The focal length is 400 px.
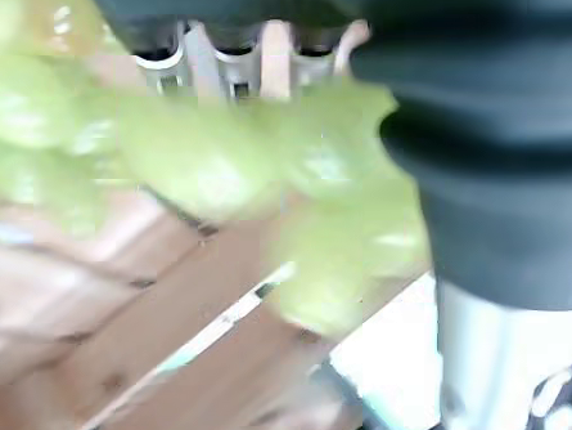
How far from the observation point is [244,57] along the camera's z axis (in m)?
0.146

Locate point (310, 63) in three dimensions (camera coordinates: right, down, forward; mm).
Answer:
(8, -47, 134)

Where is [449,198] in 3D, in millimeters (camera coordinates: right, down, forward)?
(28, -3, 69)

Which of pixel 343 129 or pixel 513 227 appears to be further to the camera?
pixel 343 129

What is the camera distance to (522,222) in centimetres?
6.4

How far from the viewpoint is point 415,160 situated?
6.8cm

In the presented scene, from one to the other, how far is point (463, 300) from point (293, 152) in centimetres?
6.4

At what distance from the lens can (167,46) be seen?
0.413ft

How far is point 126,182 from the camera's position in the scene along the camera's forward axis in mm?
182

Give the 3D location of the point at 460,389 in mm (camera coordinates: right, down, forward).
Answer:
(48, 48, 106)

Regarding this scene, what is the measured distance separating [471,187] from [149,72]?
109 mm

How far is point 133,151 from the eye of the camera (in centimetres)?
13.5

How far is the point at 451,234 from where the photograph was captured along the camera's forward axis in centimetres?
7.6

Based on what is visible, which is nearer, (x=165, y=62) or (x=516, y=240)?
(x=516, y=240)

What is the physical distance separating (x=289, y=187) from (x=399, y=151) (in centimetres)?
6.1

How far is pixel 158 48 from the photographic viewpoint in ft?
0.413

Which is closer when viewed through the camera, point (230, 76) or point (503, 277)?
point (503, 277)

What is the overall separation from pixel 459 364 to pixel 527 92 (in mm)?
74

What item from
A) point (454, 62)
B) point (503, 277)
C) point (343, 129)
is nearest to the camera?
point (454, 62)

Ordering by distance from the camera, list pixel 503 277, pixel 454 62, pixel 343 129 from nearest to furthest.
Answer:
pixel 454 62
pixel 503 277
pixel 343 129

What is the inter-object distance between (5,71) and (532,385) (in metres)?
0.177

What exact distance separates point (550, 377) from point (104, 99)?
0.156 metres

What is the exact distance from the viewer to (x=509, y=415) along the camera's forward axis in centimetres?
10.7
